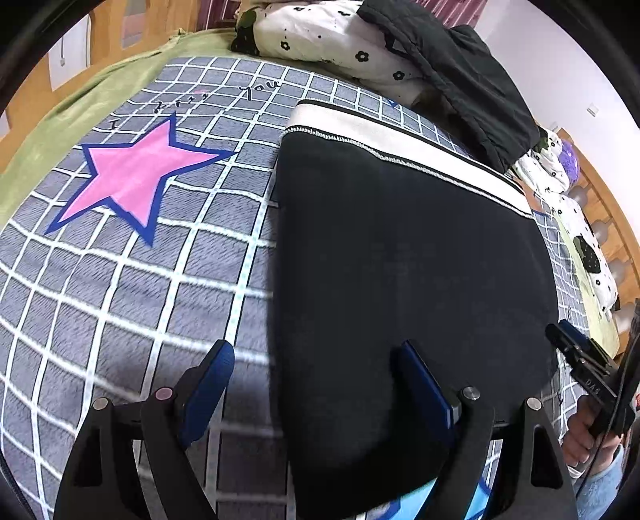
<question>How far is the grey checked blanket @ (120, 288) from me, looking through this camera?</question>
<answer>approx. 5 in</answer>
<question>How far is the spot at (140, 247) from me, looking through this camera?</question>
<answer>approx. 5 in</answer>
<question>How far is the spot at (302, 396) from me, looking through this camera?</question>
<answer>approx. 4 in</answer>
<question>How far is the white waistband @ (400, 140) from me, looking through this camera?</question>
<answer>approx. 7 in</answer>
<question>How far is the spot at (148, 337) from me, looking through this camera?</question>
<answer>approx. 4 in</answer>
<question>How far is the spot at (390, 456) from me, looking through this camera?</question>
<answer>approx. 3 in</answer>
